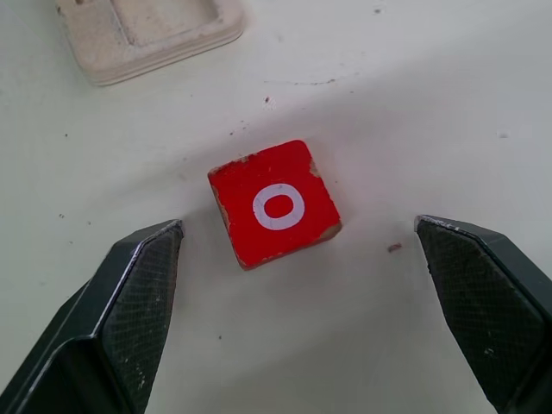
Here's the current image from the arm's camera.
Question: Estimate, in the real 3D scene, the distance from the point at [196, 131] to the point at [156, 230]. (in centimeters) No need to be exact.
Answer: Close to 5 cm.

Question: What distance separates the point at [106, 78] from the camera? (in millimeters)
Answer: Around 119 mm.

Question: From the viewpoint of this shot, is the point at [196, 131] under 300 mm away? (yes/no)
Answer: yes

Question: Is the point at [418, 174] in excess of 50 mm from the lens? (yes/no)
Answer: yes

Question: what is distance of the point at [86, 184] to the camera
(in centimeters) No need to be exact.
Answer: The camera is 11 cm from the point at [86, 184].

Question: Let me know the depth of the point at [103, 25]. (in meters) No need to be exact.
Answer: I'd say 0.12 m.

